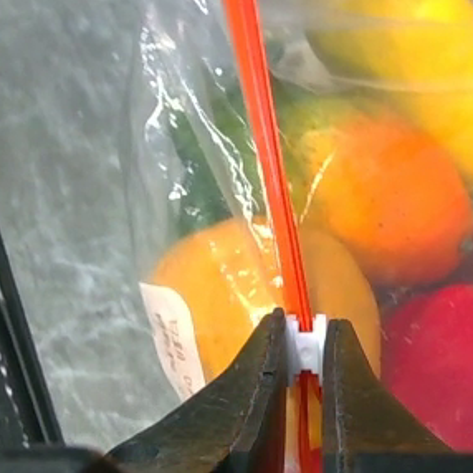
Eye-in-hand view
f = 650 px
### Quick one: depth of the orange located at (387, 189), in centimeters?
19.5 cm

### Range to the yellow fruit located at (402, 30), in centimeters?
22.3 cm

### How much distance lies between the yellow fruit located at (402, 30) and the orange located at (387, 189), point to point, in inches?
2.5 in

